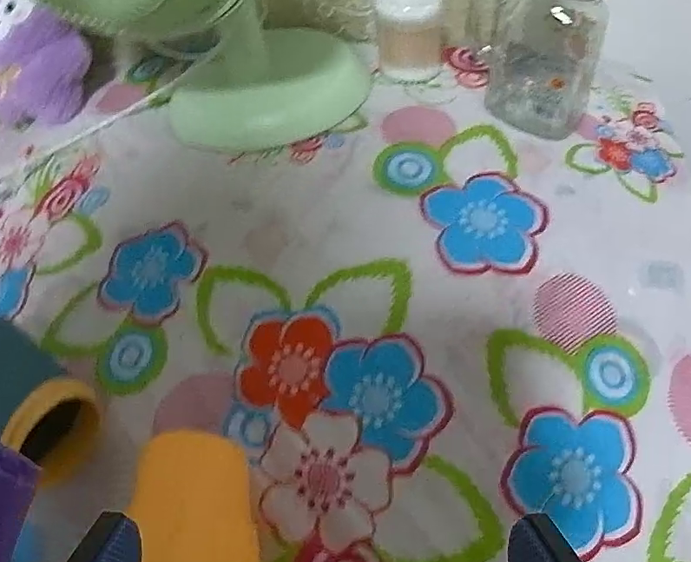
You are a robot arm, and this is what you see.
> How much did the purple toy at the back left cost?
I can't tell the toy's price from a photo.
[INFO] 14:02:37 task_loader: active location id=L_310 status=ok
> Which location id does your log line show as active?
L_310
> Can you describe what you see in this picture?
I see a table covered with a flower-patterned cloth, with a green stand, two clear containers and a purple toy toward the back, and some colourful objects in the near left corner.
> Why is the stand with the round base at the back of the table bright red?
It isn't red; the stand with the round base is pale green.
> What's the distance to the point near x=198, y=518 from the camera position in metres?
It's roughly 0.190 m from the lens.
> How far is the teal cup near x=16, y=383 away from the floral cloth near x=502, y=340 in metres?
About 0.265 m, straight-line.
